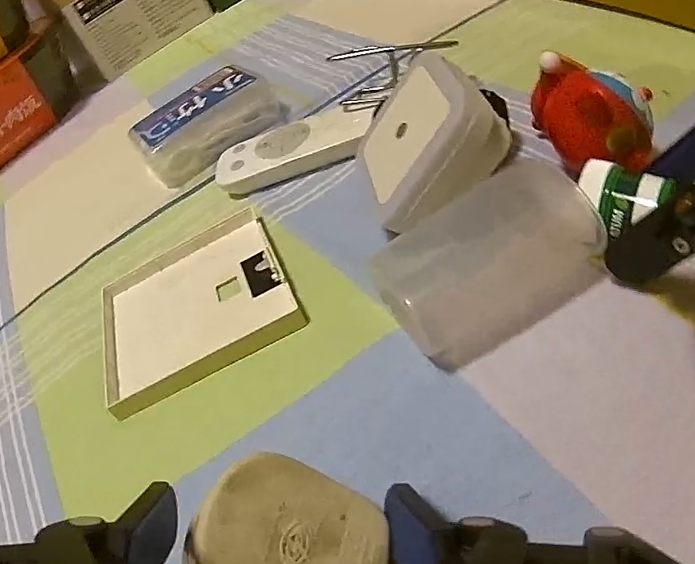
Which of the surface at (87,447) and the surface at (609,515) is at the front, depth-wise?
The surface at (609,515).
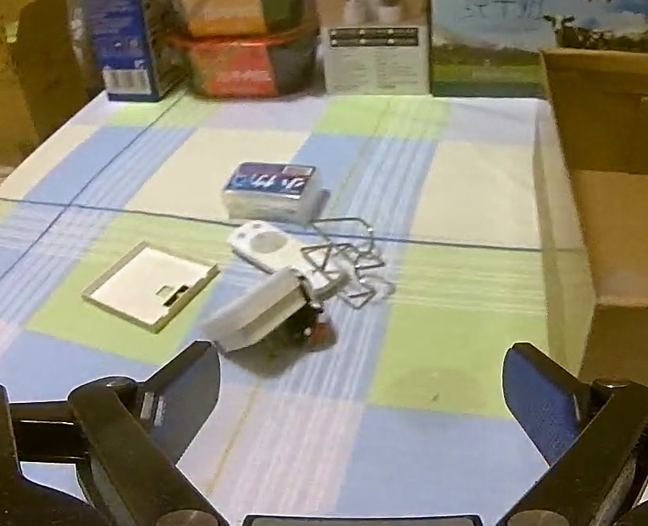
Which of the surface at (526,128) and the surface at (273,390) is at the front, depth-wise?
The surface at (273,390).
